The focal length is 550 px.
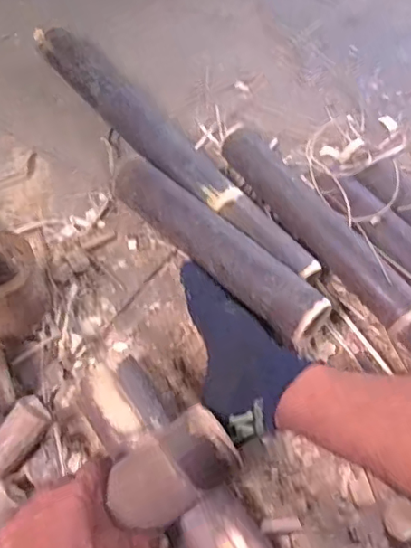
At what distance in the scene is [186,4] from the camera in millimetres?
1036

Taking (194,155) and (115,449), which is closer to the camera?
(115,449)

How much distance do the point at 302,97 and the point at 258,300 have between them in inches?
18.19

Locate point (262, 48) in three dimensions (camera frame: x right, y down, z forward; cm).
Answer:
(10.4, -41.6, 99.2)

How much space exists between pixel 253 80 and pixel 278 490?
26.40 inches

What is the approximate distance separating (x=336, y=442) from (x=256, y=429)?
9.2 centimetres

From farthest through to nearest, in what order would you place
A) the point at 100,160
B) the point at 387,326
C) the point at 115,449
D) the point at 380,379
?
the point at 100,160, the point at 387,326, the point at 115,449, the point at 380,379

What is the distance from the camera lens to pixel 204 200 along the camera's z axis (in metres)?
0.73

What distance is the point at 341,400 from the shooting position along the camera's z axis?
0.51 metres

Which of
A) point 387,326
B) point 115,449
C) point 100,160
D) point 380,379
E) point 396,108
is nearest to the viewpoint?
point 380,379

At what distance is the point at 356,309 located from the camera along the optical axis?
28.65 inches

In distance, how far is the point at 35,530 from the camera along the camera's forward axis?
1.550ft

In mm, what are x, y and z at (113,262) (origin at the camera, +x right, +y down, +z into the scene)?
(-123, -16, 745)

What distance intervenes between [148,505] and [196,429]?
0.266 ft

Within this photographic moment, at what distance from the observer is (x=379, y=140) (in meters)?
0.89

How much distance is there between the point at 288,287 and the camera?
62.9cm

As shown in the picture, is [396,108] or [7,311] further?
[396,108]

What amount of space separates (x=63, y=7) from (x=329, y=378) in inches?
34.39

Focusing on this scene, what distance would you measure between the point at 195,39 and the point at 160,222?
457 mm

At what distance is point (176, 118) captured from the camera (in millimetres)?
884

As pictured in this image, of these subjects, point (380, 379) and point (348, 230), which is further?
point (348, 230)

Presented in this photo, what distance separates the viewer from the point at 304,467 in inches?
24.65

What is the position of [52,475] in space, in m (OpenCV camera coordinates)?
(-0.158, 0.209, 0.588)
